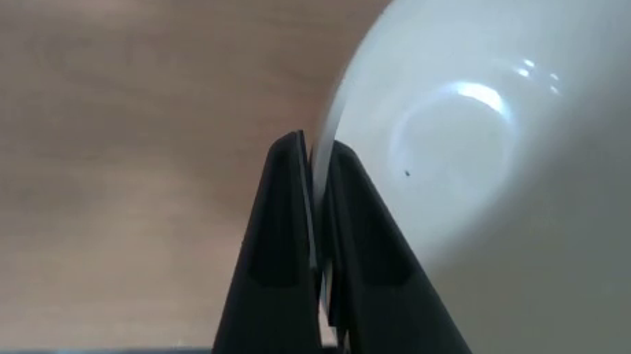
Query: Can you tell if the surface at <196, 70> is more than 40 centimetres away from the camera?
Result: nope
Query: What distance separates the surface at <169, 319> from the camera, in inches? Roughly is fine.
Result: 7 inches or so.
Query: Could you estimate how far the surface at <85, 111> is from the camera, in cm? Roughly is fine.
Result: Depth: 17 centimetres.
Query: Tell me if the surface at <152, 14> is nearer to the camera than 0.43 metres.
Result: yep
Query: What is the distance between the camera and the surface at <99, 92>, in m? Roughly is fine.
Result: Around 0.17 metres.
